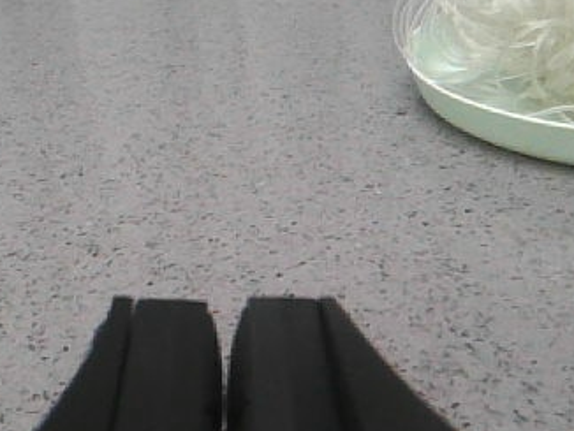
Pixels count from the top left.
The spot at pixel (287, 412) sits 0.093 m from the camera.
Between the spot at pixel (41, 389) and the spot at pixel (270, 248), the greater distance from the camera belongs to the spot at pixel (270, 248).
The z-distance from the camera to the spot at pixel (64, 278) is 0.276 m.
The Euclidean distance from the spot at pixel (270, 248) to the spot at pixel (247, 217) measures 0.024 m.
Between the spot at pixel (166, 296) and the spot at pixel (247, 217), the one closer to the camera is the spot at pixel (166, 296).
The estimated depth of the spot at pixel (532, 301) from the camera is 0.256 m.
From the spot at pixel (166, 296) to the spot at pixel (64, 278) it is 0.037 m.
